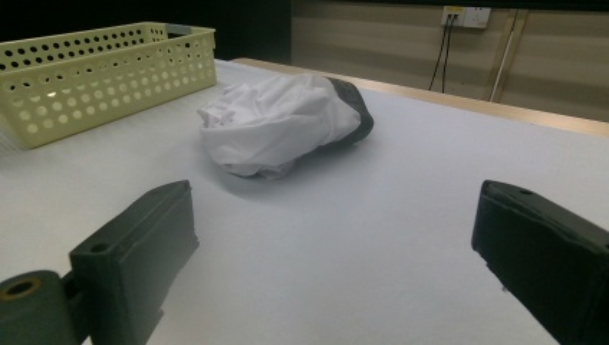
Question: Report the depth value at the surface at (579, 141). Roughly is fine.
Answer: It's about 32 cm away.

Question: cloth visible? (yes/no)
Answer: yes

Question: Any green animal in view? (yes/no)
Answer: no

